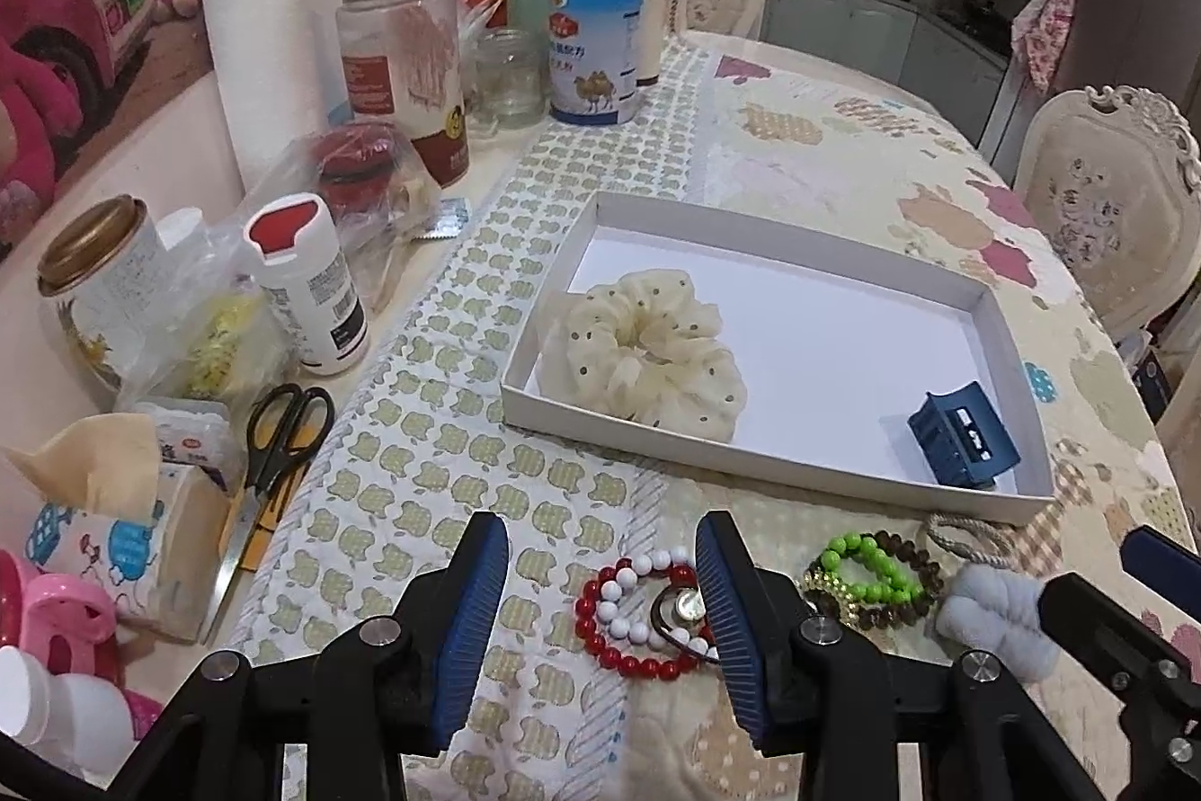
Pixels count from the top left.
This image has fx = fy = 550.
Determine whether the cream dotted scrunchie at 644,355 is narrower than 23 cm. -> yes
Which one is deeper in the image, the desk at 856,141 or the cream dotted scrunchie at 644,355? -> Of the cream dotted scrunchie at 644,355 and the desk at 856,141, the one sitting further away is the desk.
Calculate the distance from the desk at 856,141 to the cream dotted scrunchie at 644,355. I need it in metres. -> The vector from the desk at 856,141 to the cream dotted scrunchie at 644,355 has a length of 0.50 m.
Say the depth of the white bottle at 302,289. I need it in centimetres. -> The camera sees the white bottle at 302,289 at a depth of 27 cm.
